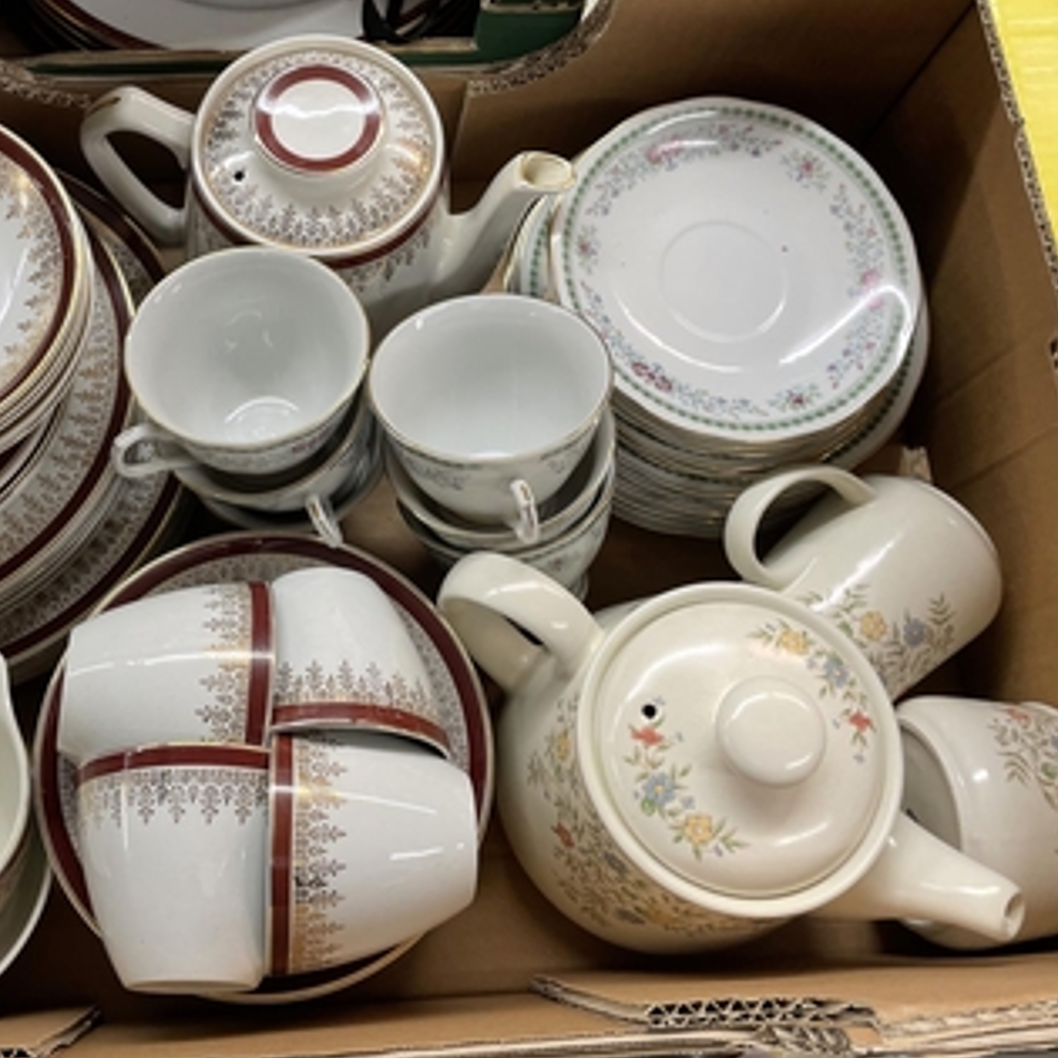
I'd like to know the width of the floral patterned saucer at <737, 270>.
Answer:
5.5 in.
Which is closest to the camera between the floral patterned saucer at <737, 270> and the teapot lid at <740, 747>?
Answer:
The teapot lid.
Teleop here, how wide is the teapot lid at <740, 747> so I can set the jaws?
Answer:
4.4 in.
